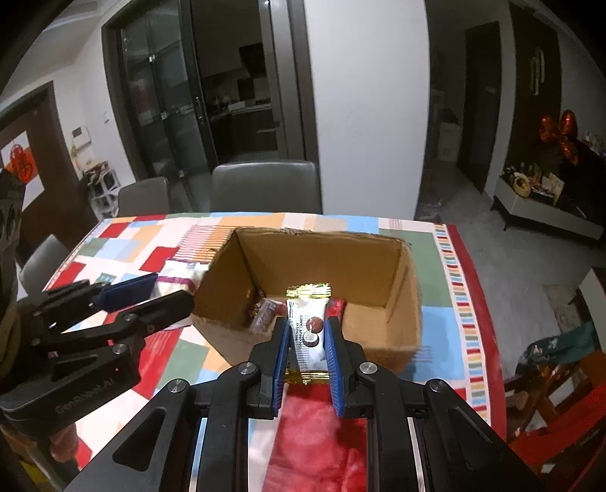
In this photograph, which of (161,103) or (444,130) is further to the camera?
(444,130)

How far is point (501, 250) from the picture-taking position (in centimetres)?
136.6

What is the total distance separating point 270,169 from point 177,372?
0.565 metres

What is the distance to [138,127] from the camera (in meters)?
1.368

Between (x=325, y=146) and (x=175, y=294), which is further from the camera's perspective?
(x=325, y=146)

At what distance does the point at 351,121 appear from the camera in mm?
1079

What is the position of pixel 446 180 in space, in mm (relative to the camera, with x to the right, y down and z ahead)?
(1664, -799, 2296)

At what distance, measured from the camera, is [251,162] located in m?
0.673

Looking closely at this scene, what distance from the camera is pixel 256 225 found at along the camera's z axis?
0.587 metres

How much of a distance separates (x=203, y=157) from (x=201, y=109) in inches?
14.84

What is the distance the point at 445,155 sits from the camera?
2684 mm

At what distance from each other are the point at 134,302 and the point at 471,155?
3.306 m

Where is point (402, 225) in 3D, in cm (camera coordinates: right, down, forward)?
(24.1, -5.3, 53.3)

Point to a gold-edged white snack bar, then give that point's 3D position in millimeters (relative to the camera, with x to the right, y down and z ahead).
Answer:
(308, 333), at (3, 46, 117)

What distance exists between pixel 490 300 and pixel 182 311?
1573mm

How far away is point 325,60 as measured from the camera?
2.885 ft

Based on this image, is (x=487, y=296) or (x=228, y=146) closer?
(x=487, y=296)

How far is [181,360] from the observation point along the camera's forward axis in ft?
1.045
